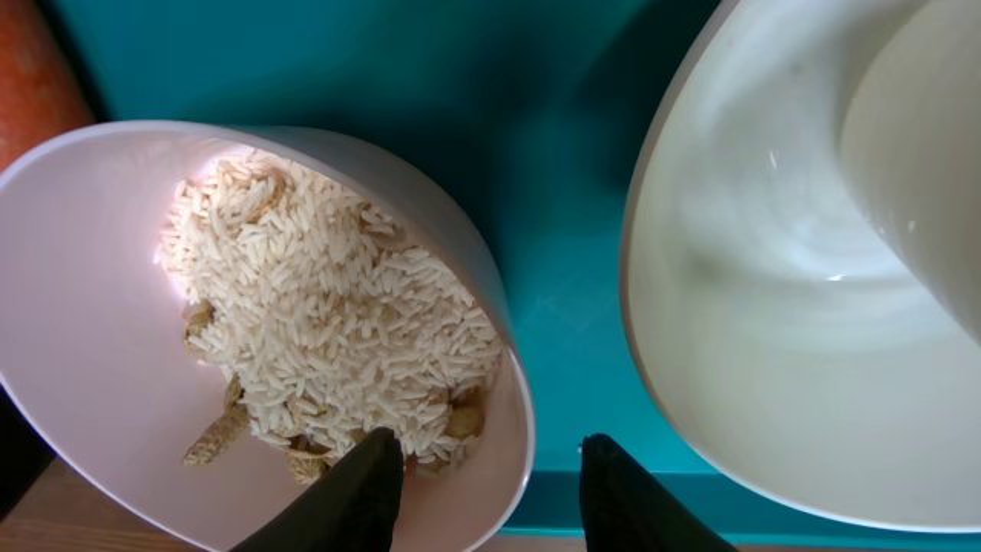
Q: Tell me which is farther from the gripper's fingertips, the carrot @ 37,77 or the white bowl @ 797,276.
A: The carrot
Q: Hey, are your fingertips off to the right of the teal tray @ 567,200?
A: No
